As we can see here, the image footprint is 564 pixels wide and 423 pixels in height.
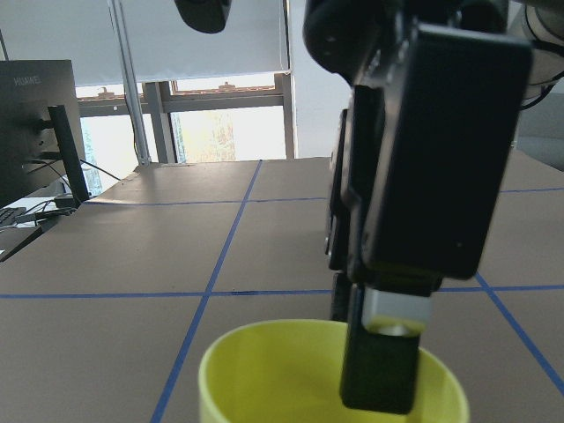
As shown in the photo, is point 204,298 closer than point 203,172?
Yes

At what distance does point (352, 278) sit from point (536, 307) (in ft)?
1.68

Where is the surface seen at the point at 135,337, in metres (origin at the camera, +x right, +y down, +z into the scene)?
(-0.186, 0.159, 0.520)

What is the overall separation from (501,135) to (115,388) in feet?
1.52

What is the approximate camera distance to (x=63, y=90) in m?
1.15

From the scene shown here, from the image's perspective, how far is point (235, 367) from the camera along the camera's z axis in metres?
0.15

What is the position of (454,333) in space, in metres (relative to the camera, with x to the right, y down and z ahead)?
(0.209, 0.146, 0.495)

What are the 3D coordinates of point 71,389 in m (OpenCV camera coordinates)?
(-0.228, 0.191, 0.442)

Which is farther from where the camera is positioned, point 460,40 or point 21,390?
point 21,390

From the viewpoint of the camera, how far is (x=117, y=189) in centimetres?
111.3

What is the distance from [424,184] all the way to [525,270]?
62.1 centimetres

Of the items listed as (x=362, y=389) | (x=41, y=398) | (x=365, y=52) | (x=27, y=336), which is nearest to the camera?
(x=362, y=389)

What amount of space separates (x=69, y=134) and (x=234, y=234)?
22.86 inches

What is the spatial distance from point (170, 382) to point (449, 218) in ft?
1.36

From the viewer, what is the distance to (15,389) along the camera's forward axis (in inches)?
17.57

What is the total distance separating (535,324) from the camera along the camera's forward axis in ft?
1.65

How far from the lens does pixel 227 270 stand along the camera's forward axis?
666 millimetres

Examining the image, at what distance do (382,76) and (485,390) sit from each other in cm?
39.7

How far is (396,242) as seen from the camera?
0.376 ft

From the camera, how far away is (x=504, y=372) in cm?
43.3

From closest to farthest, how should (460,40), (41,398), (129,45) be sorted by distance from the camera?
(460,40)
(41,398)
(129,45)

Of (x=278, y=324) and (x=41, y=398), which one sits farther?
(x=41, y=398)

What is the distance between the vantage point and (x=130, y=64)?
121.6 cm
